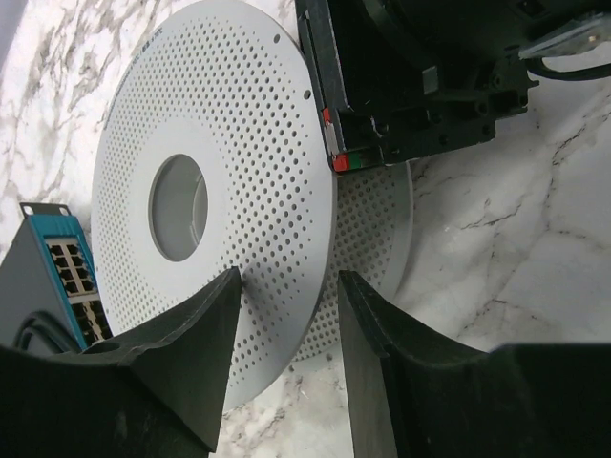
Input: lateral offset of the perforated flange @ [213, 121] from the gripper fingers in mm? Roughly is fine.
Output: Left 39 mm.
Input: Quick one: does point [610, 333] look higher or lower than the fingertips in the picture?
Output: Lower.
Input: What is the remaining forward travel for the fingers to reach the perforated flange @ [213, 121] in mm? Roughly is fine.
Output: 75 mm.
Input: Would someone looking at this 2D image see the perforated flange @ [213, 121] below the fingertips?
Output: No.
